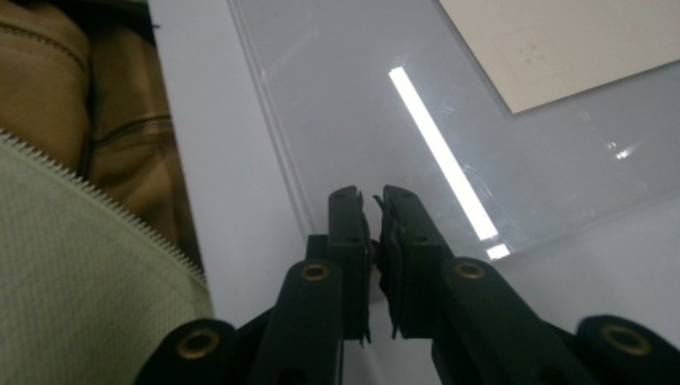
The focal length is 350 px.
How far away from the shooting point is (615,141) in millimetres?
157

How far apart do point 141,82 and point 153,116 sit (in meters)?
0.028

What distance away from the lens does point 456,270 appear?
6.8 cm

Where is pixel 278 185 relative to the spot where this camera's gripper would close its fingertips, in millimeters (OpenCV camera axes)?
(-36, -10, 45)

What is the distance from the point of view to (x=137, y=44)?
0.249 meters

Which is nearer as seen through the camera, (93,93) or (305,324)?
(305,324)

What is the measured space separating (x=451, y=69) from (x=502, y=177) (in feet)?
0.201

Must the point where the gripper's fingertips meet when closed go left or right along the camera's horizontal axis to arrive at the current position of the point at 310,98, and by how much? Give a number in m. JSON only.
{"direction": "left", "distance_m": 0.023}

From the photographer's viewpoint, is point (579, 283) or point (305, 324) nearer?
point (305, 324)

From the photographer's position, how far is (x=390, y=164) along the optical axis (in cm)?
16.0

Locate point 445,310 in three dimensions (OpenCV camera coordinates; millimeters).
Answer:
(20, 23, 67)

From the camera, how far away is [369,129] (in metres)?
0.167

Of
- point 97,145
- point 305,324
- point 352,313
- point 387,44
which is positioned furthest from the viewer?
point 97,145

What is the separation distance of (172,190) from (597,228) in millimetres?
217

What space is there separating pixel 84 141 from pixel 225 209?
11.9cm

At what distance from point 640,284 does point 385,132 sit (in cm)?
11.9

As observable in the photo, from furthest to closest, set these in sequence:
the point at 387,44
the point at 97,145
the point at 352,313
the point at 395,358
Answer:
the point at 97,145 → the point at 387,44 → the point at 395,358 → the point at 352,313

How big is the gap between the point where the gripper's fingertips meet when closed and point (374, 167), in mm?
51

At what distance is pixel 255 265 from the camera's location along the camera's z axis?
14.4cm

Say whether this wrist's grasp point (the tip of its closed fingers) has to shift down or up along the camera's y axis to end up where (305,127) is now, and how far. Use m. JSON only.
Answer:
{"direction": "up", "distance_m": 0.038}

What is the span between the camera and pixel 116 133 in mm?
222

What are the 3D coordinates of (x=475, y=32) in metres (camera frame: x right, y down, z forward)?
(0.070, -0.083, 0.180)

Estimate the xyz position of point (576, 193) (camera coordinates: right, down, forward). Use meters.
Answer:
(0.102, 0.000, 0.149)

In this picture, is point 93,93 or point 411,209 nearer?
point 411,209

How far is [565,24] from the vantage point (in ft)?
0.589

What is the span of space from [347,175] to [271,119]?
4.7 cm

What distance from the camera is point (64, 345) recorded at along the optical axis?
13.6 cm
